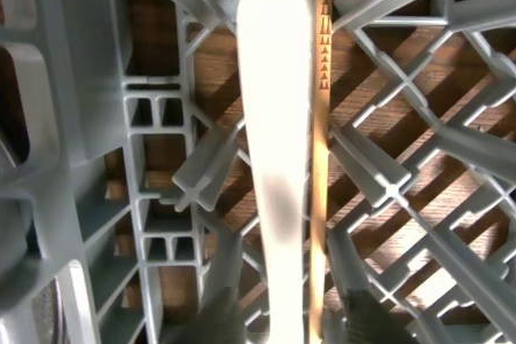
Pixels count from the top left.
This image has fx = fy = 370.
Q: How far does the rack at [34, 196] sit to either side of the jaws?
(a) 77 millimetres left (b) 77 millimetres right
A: a
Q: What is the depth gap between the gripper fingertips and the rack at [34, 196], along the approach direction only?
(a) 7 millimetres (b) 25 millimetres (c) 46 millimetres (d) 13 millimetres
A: b
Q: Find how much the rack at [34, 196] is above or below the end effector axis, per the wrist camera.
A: 18 millimetres up
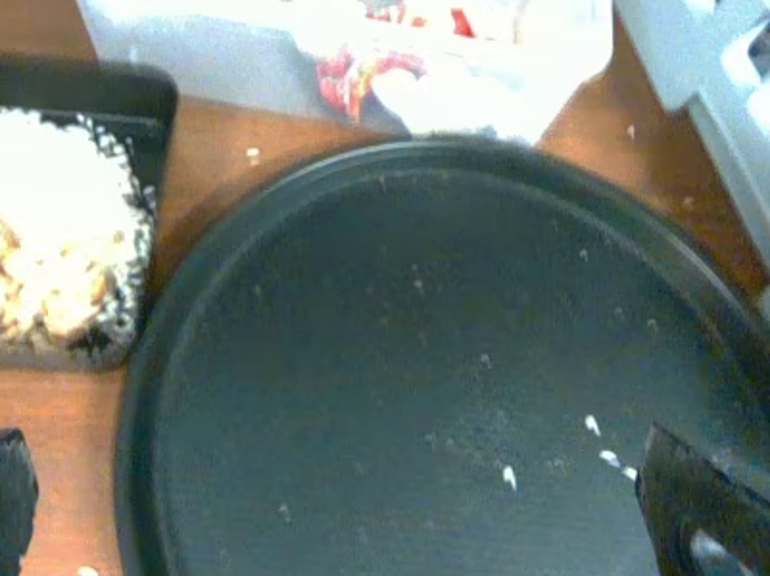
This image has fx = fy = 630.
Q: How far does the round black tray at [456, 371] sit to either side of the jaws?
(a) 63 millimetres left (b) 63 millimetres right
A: b
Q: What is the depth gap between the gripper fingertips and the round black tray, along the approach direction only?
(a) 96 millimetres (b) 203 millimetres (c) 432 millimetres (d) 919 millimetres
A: b
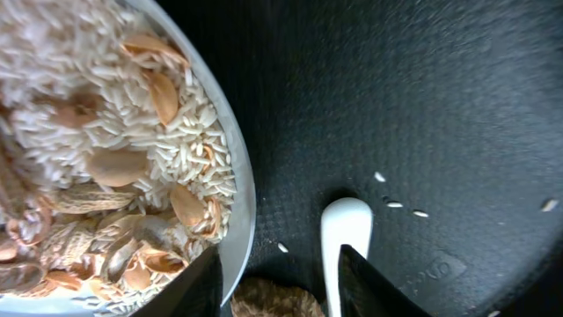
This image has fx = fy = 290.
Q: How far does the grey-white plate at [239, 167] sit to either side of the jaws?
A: 14 millimetres left
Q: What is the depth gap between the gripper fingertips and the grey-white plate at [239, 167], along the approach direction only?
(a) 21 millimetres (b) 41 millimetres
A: a
